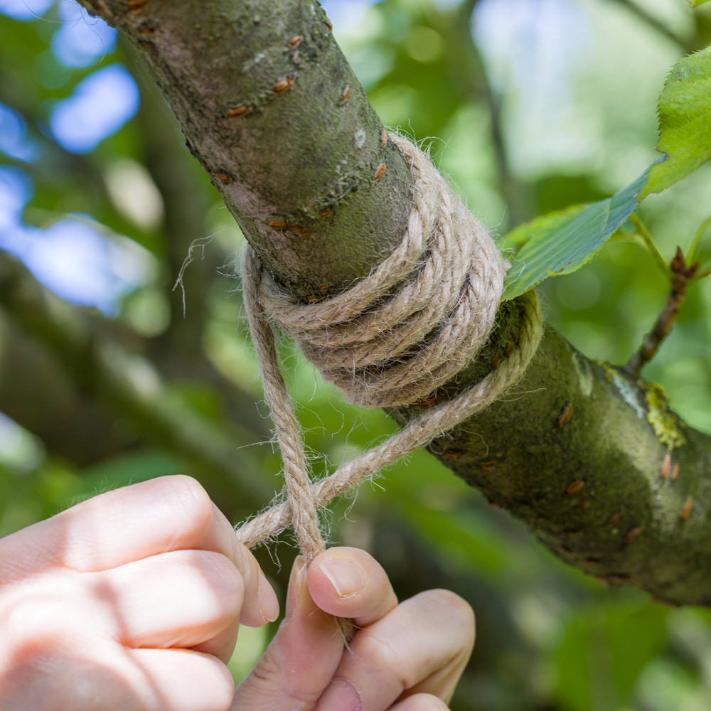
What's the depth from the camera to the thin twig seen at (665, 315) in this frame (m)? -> About 0.30 metres.
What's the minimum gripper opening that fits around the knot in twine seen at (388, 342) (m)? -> About 0.07 metres.
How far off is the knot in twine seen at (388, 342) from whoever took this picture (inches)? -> About 9 inches.
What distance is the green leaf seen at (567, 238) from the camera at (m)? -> About 0.26 metres.
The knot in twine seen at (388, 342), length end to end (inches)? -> About 4 inches.
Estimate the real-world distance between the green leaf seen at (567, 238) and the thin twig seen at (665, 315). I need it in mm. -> About 62 millimetres.
